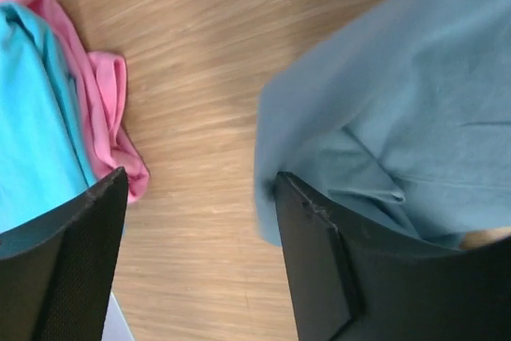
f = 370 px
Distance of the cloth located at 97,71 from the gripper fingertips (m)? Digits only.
0.186

